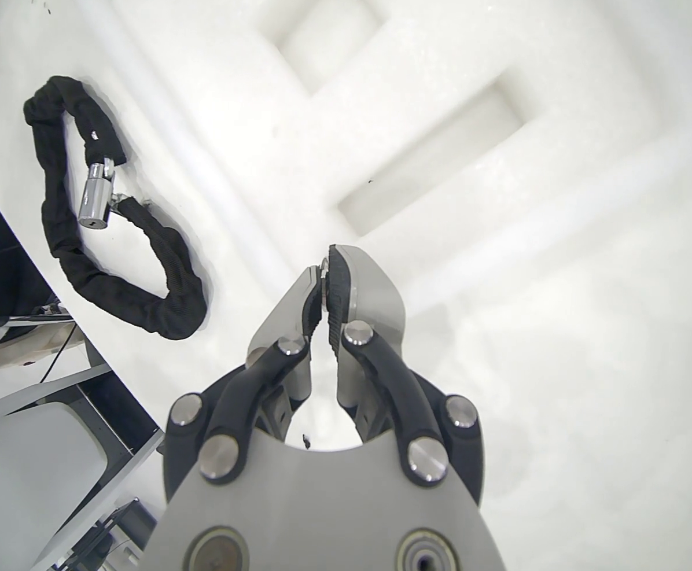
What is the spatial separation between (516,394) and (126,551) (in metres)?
2.572

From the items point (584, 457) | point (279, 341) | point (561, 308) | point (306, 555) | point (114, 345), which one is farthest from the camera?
point (114, 345)

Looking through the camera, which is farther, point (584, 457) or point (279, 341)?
point (584, 457)

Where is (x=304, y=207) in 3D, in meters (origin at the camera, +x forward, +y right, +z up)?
(0.151, -0.025, 0.043)

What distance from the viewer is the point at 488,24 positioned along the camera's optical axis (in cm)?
10.3

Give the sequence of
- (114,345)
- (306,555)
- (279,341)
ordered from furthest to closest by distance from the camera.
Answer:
(114,345) → (279,341) → (306,555)

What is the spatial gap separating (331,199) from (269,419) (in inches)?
4.29

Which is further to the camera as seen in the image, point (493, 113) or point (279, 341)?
point (493, 113)

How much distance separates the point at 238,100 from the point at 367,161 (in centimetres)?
7.8

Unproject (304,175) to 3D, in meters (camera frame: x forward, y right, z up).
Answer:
(0.145, -0.024, 0.059)

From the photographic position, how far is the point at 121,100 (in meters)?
0.194

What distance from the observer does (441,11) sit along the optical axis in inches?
4.17

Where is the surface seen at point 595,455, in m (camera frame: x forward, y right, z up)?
(0.183, 0.168, -0.115)

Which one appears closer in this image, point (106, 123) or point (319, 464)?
point (319, 464)

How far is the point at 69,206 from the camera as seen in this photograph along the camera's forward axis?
24.8 centimetres

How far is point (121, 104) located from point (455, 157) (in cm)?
25.6

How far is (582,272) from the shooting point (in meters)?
0.136

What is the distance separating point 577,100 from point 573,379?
0.155 metres

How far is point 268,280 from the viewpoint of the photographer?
0.213 meters

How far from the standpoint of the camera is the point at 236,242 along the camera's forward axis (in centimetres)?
20.9

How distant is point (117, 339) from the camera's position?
11.62 inches

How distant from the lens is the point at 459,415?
0.234 feet

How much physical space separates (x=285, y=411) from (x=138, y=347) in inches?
11.57
